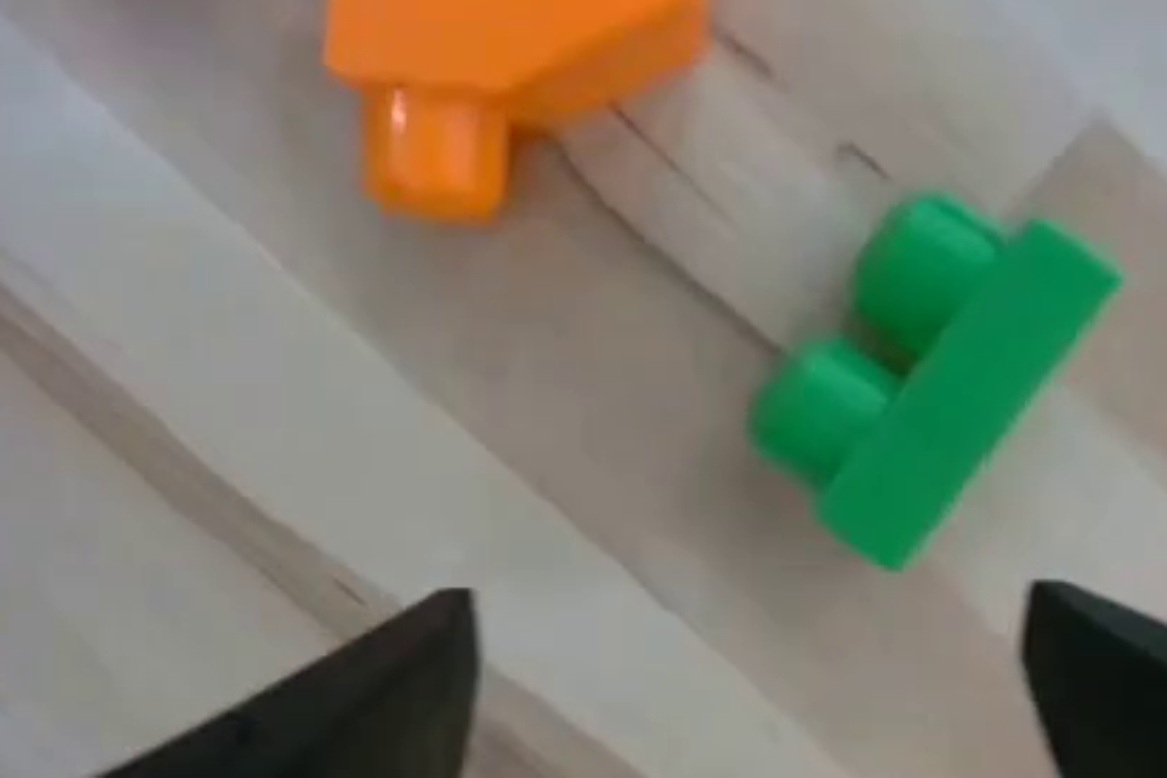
**Question:** With pixel x growing to the right, is the x of the green block at 983,302 minus the x of the orange block at 478,55 positive or negative?
**Answer:** Positive

**Question:** If the image were flipped top-to-bottom, would the green block at 983,302 lie to the right or left of the orange block at 478,55?
**Answer:** Right

**Question:** If the photo were rotated 90 degrees clockwise, which would be further left: the green block at 983,302 or the orange block at 478,55?
**Answer:** The green block

